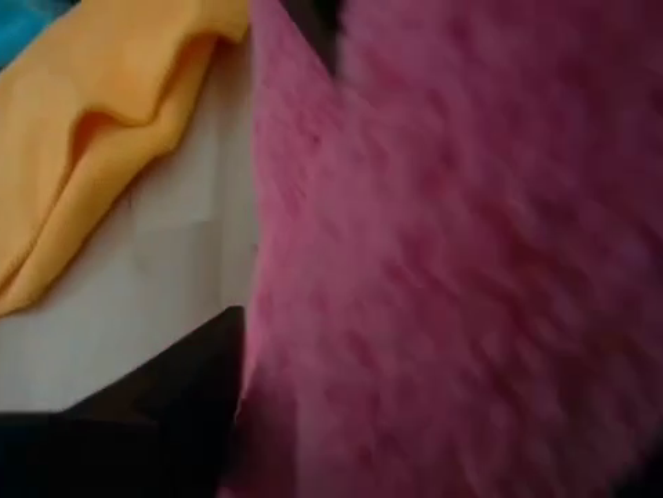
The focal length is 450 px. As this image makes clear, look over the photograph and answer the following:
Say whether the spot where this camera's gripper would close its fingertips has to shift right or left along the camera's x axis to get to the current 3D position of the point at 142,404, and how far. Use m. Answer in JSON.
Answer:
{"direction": "left", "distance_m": 0.026}

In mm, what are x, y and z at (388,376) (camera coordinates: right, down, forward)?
(9, 20, 72)

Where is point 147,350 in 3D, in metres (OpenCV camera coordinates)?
(-0.073, 0.040, 0.170)

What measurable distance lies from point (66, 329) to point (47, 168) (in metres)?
0.08

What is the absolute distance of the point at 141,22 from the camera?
21.5 centimetres

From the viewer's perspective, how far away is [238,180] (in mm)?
188

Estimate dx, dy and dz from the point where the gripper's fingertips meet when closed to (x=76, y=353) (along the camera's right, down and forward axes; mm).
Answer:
(-108, 24, 69)

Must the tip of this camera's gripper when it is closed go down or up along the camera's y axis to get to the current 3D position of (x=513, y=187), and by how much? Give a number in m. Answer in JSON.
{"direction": "up", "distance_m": 0.029}

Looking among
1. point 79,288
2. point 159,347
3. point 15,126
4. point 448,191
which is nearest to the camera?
point 448,191

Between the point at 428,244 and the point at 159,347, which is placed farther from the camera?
the point at 159,347

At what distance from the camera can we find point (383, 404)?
7.2 centimetres

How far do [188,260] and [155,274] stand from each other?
0.02m

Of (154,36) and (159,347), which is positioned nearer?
(159,347)

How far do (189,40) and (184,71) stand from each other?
0.045 ft

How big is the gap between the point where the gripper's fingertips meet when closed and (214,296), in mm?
77

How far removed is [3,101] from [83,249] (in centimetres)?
13.7

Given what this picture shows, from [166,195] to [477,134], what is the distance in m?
0.16

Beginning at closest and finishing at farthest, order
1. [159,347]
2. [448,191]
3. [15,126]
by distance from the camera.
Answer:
[448,191], [159,347], [15,126]

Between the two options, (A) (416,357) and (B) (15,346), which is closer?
(A) (416,357)

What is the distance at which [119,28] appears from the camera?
22.0cm

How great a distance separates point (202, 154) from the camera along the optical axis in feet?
0.66

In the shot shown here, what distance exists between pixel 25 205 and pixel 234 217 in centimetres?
11.8

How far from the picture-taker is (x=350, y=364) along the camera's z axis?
0.07m

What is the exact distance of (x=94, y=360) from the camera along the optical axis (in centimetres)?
17.5

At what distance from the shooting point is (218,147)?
199 mm

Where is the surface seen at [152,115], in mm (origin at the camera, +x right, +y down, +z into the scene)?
(-84, -62, 203)

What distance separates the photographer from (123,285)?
0.607 ft
